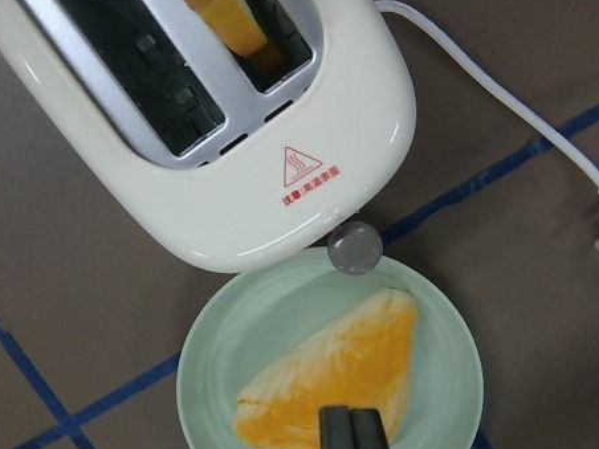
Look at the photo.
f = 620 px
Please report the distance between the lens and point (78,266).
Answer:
40.7 centimetres.
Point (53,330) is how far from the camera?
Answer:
41.4 centimetres.
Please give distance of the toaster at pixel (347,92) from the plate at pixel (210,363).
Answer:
23.9 centimetres.
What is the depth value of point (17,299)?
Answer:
41.0 centimetres.
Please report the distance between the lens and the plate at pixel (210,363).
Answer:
40.9 centimetres.
